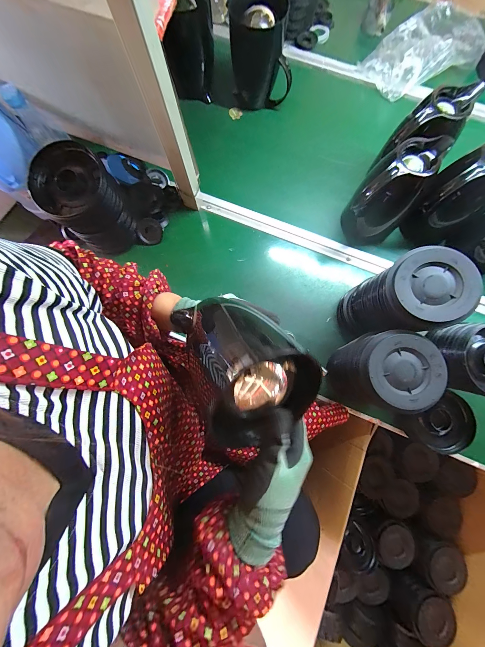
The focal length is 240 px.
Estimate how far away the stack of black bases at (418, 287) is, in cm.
45.5
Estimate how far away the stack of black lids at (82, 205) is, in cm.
52.0
